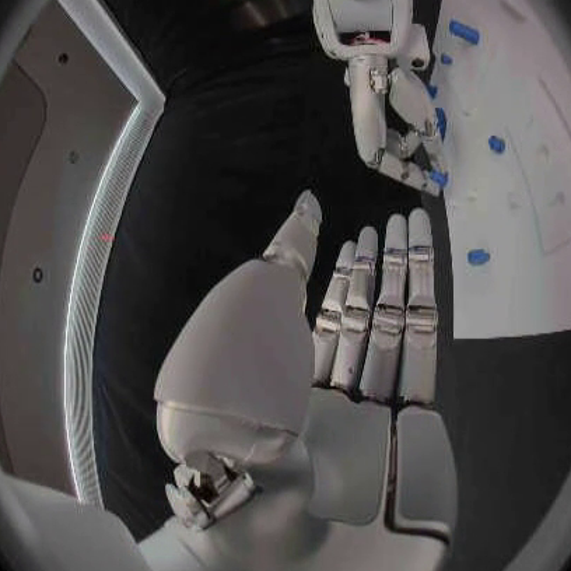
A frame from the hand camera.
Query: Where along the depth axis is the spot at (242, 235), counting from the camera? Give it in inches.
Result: About 33.5 in.
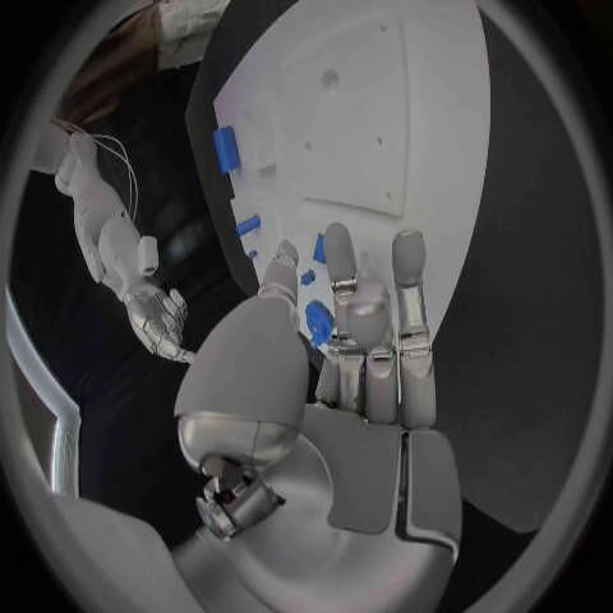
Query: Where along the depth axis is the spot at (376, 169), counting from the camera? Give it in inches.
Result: About 4.2 in.
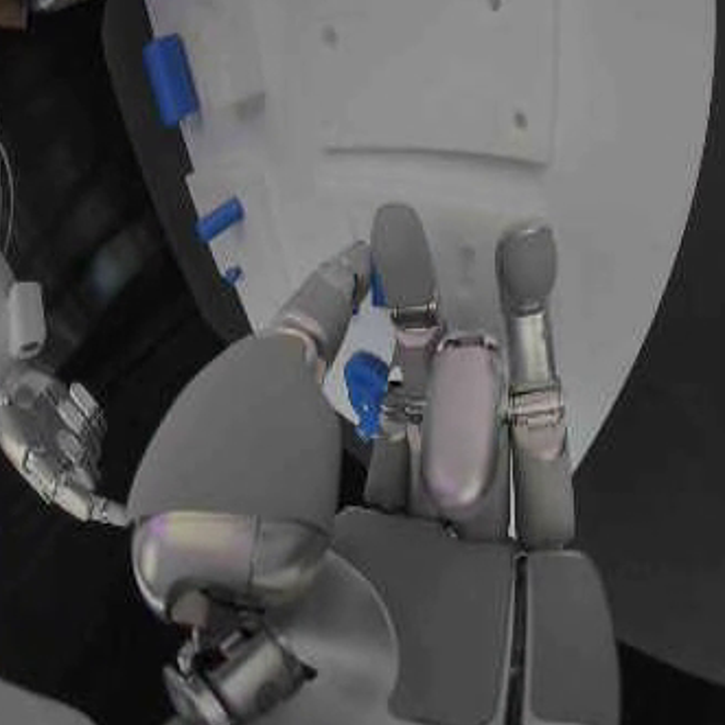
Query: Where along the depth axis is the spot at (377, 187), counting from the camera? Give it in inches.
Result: About 5.3 in.
